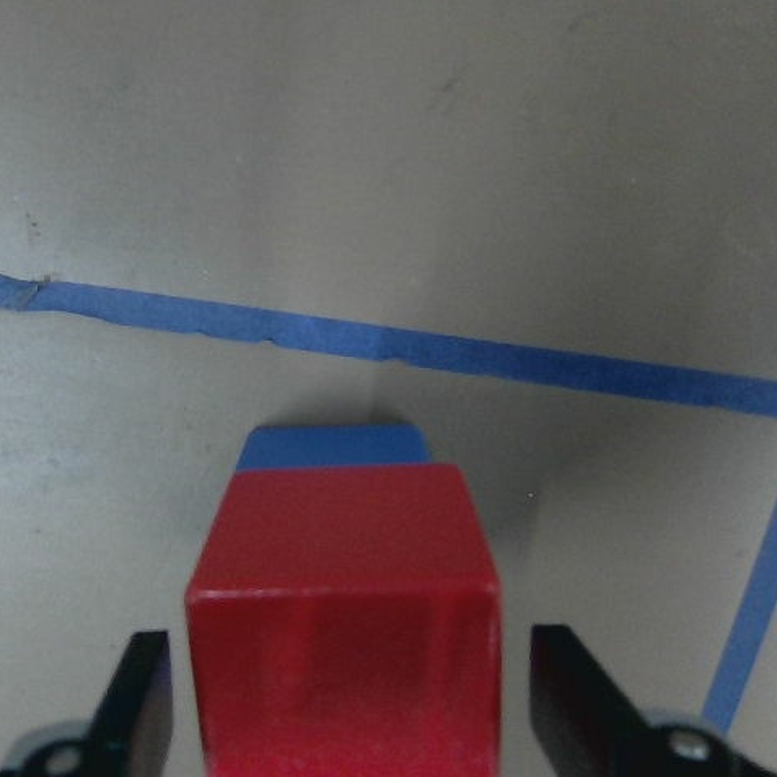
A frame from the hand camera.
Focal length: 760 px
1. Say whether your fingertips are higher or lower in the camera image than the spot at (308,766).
higher
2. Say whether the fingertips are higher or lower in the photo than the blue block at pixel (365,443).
lower
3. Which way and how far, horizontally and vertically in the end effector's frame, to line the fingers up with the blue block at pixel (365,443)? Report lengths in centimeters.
0.8 centimeters right; 3.8 centimeters up
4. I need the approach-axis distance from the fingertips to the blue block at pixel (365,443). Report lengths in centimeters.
4.4 centimeters
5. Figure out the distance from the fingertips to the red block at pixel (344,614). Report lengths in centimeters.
4.7 centimeters
